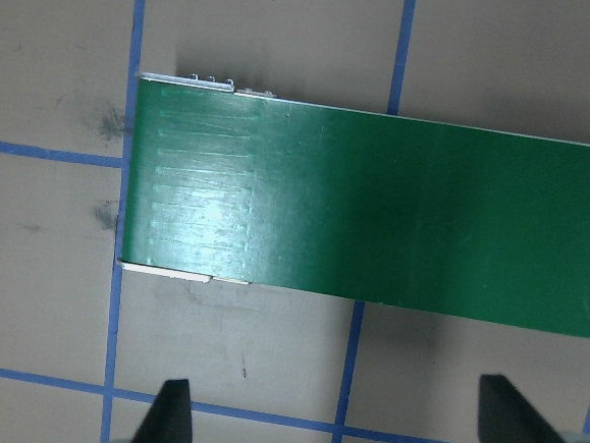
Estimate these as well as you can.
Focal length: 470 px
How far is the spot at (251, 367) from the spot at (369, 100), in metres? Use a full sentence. The spot at (251, 367) and the spot at (369, 100) are 0.286 metres apart.
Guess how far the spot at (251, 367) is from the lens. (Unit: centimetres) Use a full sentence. Relative to the camera, the spot at (251, 367) sits at a depth of 47.9 centimetres.
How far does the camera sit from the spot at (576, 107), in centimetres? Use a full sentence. From the viewpoint of this photo, the spot at (576, 107) is 41.8 centimetres away.
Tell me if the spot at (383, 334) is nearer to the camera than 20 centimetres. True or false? False
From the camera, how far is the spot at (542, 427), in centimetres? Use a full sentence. The camera is separated from the spot at (542, 427) by 11.4 centimetres.
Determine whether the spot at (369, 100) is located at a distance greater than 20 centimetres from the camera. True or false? True
